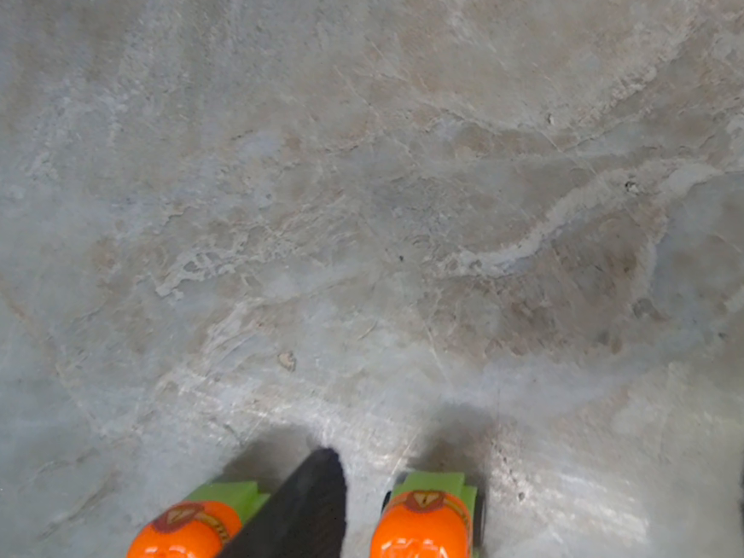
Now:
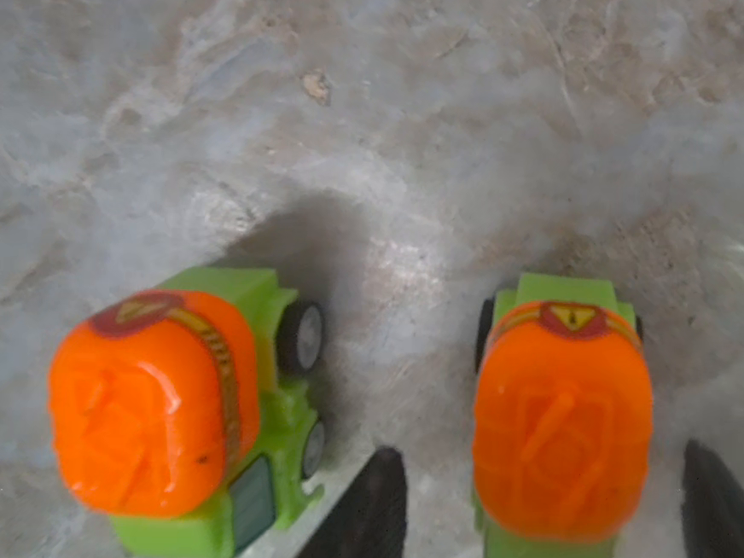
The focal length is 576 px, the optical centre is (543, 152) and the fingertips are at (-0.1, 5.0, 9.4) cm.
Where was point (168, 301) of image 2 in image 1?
[195, 508]
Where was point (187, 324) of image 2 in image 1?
[206, 522]
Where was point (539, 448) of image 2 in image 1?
out of view
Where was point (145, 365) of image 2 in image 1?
[182, 549]
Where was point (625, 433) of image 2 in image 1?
out of view
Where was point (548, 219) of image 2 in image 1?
[427, 434]
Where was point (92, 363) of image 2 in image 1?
[153, 550]
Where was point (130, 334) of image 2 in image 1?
[175, 530]
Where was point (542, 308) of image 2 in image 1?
[409, 495]
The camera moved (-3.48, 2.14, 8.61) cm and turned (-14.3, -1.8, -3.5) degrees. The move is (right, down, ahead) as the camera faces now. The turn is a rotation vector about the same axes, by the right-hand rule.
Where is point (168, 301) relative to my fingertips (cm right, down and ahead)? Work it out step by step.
In image 1: (195, 508)
Lens distortion: small
Without the rotation = (195, 508) rotated by (14.3, 1.8, 3.5) degrees = (239, 311)
Parallax in x = 239 − 168 = 71 px
Pixels from centre = 239 − 543 = -304 px
Depth = (focal length × move right − pixels from centre × move ahead) / parallax = (576 × (-3.48) − (-304) × 8.61) / 71 = (-2004.48 − (-2617.44)) / 71 = 612.96 / 71 = 8.6 cm
Right of the camera ≈ -5.6 cm
Down from the camera ≈ 2.1 cm
Offset = (right, down, depth) − fingertips = (-5.6, 2.1, 8.6) − (-0.1, 5.0, 9.4) = (-5.5, -2.9, -0.8) cm
Between the fingers? no
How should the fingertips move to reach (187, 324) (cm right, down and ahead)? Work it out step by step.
In image 1: (206, 522)
Lens distortion: small
Without the rotation = (206, 522) rotated by (14.3, 1.8, 3.5) degrees = (250, 322)
Parallax in x = 250 − 187 = 63 px
Pixels from centre = 250 − 543 = -293 px
Depth = (focal length × move right − pixels from centre × move ahead) / parallax = (576 × (-3.48) − (-293) × 8.61) / 63 = (-2004.48 − (-2522.73)) / 63 = 518.25 / 63 = 8.2 cm
Right of the camera ≈ -5.1 cm
Down from the camera ≈ 2.3 cm
Offset = (right, down, depth) − fingertips = (-5.1, 2.3, 8.2) − (-0.1, 5.0, 9.4) = (-5.0, -2.7, -1.2) cm
Between the fingers? no
